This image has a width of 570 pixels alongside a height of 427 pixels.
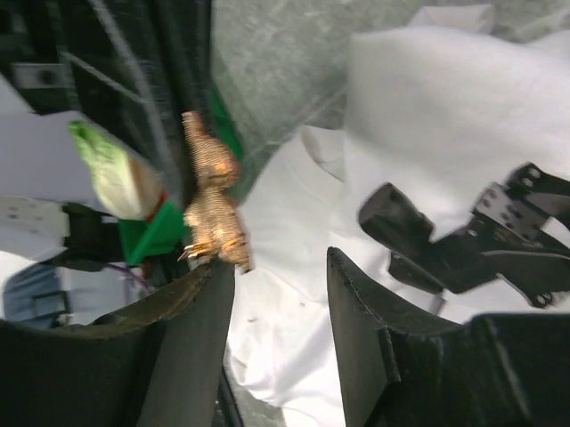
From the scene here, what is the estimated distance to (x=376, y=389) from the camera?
60 millimetres

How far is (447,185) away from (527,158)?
0.116ft

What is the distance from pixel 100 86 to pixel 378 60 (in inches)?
4.56

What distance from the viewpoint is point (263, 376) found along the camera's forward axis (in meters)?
0.33

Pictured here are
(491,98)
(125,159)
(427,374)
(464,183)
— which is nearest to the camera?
(427,374)

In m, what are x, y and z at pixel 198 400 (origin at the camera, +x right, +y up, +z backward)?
(-0.025, -0.050, -0.093)

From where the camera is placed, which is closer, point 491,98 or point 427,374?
point 427,374

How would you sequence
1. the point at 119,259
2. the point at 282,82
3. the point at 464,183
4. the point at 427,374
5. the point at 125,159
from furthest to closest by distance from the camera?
the point at 119,259 → the point at 125,159 → the point at 282,82 → the point at 464,183 → the point at 427,374

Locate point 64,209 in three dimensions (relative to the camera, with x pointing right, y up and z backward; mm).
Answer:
(-305, 3, -466)

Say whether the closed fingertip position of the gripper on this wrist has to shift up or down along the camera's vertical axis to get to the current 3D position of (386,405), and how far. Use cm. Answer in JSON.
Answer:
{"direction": "down", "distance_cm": 1.6}

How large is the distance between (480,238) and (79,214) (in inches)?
19.52

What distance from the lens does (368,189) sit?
7.97 inches

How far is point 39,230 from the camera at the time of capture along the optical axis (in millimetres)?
419

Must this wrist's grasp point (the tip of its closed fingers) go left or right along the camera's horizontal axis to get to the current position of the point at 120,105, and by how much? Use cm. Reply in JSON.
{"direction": "left", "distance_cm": 6.5}

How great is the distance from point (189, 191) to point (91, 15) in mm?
79

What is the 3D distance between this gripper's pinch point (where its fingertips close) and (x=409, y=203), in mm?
82

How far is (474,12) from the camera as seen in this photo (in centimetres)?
20.3

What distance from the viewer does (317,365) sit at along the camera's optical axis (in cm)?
31.1

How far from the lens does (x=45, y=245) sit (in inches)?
16.79

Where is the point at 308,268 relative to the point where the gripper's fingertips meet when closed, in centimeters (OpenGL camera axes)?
(2.0, -3.3, -16.9)

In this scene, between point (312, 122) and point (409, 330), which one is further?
point (312, 122)

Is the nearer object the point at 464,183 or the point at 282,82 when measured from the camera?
the point at 464,183

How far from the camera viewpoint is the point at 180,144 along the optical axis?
10.7 cm

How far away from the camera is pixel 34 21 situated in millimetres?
136

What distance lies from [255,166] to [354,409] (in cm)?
33.1

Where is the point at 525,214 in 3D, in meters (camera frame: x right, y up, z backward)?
(0.101, -0.001, -0.151)

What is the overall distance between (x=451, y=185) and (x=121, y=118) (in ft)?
0.49
